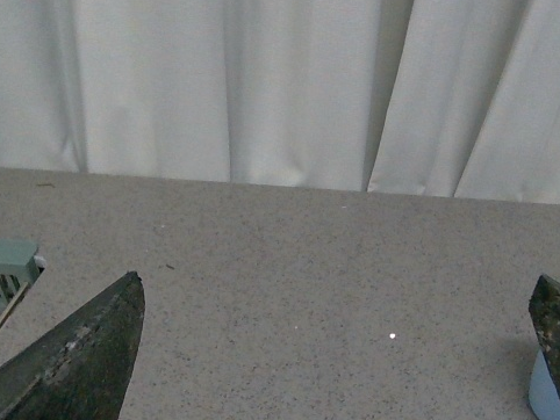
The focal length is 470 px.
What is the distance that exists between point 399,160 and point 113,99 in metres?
0.387

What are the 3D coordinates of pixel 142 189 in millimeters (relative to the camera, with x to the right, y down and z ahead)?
(-188, -28, 638)

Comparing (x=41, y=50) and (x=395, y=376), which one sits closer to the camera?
(x=395, y=376)

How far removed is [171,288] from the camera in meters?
0.484

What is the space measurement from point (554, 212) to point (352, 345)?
398 mm

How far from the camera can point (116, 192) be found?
632mm

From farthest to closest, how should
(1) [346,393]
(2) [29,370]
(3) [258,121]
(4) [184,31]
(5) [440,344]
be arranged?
(3) [258,121] > (4) [184,31] > (5) [440,344] > (1) [346,393] > (2) [29,370]

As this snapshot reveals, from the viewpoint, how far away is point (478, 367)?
419 millimetres

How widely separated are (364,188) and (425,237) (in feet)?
0.402

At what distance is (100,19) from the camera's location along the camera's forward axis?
54.6cm

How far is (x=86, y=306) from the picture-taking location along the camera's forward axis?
86 mm

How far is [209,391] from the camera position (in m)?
0.387

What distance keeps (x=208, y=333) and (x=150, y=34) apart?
0.358m

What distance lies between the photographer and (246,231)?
1.871 feet

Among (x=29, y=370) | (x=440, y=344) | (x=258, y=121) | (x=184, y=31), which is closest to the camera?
(x=29, y=370)

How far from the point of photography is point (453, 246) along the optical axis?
566 mm

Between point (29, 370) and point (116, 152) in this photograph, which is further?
point (116, 152)

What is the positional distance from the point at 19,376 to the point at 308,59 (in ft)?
1.785

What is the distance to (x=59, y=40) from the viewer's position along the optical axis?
0.576 metres

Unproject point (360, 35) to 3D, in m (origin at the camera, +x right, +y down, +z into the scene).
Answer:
(0.095, -0.205, 0.537)

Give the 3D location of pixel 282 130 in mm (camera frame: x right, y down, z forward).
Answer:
(4, -107, 625)

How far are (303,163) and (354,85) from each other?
131 mm

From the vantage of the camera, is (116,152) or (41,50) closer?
(41,50)
